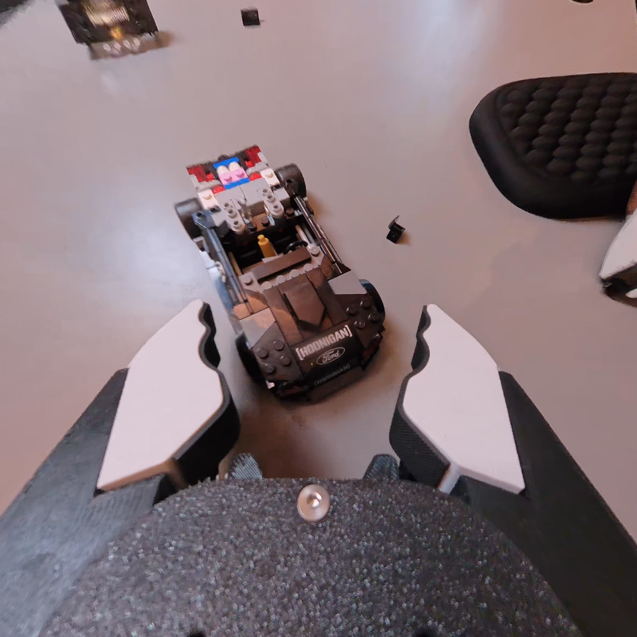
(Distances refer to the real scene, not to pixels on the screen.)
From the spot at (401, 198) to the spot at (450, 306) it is 88 millimeters.
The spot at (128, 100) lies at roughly 214 millimeters from the camera.
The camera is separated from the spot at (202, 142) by 204 millimeters.
